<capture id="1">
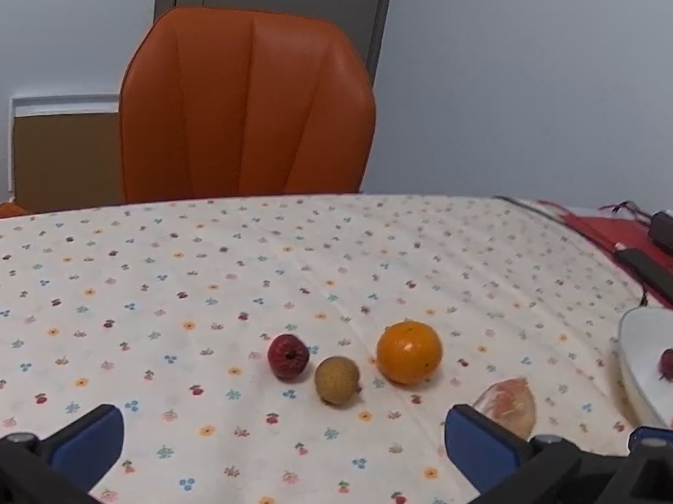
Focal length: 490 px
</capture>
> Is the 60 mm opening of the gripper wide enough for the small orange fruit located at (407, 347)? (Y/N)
Y
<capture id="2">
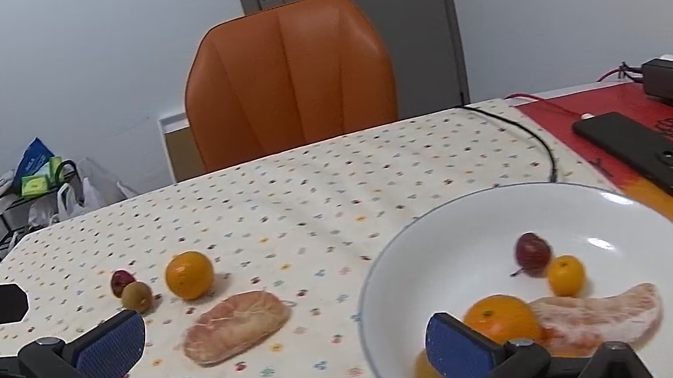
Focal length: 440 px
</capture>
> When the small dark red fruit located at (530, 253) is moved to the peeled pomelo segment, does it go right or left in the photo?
left
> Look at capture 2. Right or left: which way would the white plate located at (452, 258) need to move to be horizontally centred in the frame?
left
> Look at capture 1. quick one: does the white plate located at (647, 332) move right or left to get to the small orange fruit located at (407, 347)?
left
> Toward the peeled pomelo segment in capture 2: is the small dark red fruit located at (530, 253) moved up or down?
down
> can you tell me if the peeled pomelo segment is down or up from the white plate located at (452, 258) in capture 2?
down
